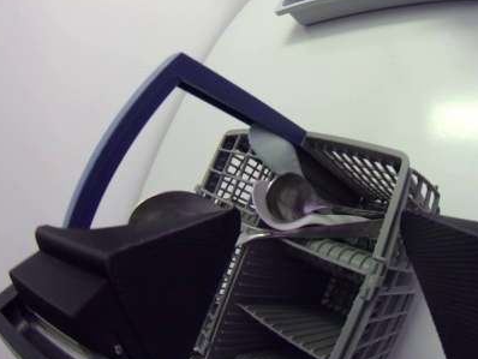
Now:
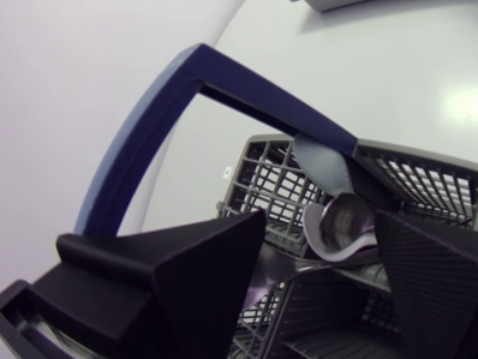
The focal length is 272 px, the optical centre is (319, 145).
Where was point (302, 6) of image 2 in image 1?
[288, 20]
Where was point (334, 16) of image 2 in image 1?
[317, 29]
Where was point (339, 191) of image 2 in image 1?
[285, 171]
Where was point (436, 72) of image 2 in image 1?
[404, 82]
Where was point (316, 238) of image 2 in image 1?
[263, 207]
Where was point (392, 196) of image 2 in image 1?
[350, 190]
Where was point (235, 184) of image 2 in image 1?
[211, 170]
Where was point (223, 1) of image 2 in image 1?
[218, 12]
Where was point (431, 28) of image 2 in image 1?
[403, 41]
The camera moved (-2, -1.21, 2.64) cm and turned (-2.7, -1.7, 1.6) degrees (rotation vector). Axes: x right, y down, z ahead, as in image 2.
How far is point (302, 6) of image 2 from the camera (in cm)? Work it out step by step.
Same point in image 1: (288, 20)
Lens distortion: too large to triangulate
Estimated depth ~ 46.5 cm
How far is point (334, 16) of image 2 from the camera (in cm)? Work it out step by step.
Same point in image 1: (317, 29)
Lens distortion: too large to triangulate
Estimated depth ~ 39.3 cm
